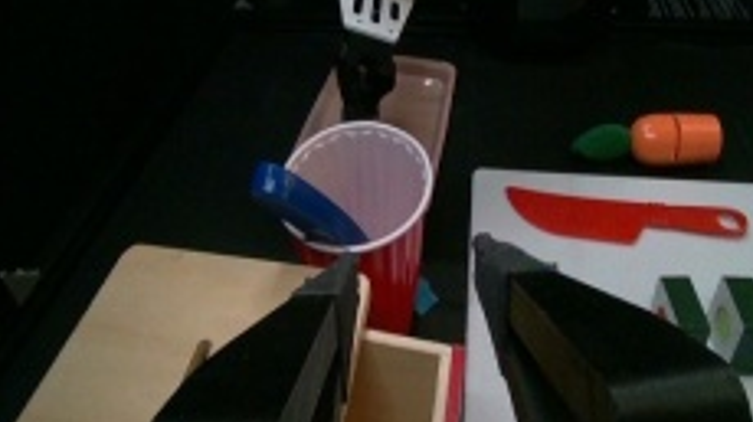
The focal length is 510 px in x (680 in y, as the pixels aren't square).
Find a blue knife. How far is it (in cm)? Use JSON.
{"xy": [283, 197], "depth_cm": 23.6}
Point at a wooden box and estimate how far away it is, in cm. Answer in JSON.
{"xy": [106, 417], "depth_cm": 21.3}
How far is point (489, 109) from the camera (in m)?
0.536
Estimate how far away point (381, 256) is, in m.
0.279
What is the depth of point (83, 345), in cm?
23.6
